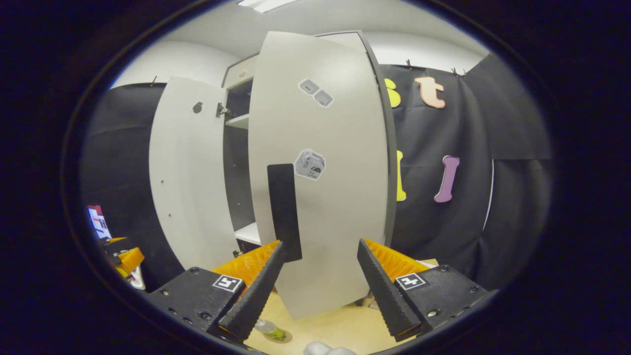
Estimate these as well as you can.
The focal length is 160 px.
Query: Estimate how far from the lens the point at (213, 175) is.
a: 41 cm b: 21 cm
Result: a
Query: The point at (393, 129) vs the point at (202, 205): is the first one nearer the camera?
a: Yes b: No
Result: a
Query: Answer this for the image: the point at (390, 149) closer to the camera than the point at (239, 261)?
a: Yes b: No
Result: b
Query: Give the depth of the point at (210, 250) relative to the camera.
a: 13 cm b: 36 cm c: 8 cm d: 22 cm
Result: b
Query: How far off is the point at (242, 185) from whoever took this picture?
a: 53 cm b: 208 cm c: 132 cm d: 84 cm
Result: a
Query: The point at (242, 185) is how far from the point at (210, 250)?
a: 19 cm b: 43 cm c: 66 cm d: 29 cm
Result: d
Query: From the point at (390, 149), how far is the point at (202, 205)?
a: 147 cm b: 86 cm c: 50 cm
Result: c
